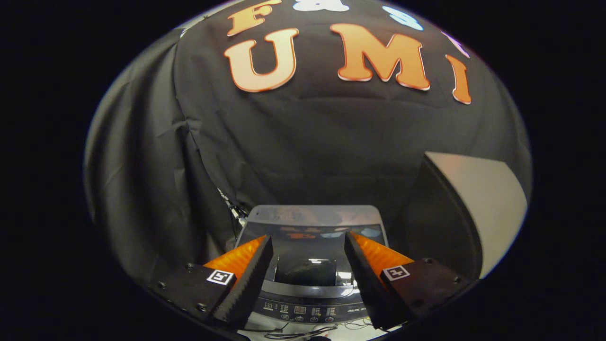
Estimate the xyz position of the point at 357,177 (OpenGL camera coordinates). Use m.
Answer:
(0.240, -0.026, -0.700)

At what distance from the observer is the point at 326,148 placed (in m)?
0.638

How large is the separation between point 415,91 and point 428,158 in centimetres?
41.5

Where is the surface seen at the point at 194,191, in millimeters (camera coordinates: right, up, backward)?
(-578, -108, -616)

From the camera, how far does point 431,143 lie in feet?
1.684

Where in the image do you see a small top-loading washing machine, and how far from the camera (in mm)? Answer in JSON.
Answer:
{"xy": [310, 222], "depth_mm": 384}

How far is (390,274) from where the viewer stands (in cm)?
5.9

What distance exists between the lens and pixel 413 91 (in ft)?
1.302

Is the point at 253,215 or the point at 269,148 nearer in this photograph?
the point at 253,215

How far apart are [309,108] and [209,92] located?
500mm

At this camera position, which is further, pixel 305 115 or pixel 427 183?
pixel 305 115

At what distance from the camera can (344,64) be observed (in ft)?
1.291

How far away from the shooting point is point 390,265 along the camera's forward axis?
7.3 centimetres

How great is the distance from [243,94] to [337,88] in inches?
15.50

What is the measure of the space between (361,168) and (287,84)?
0.518m

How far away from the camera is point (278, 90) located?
1.661 ft

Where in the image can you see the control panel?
[307, 310]

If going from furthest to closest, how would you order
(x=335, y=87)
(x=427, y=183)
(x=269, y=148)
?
(x=269, y=148) → (x=335, y=87) → (x=427, y=183)

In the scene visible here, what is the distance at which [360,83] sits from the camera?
17.18 inches

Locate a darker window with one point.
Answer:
[305, 271]
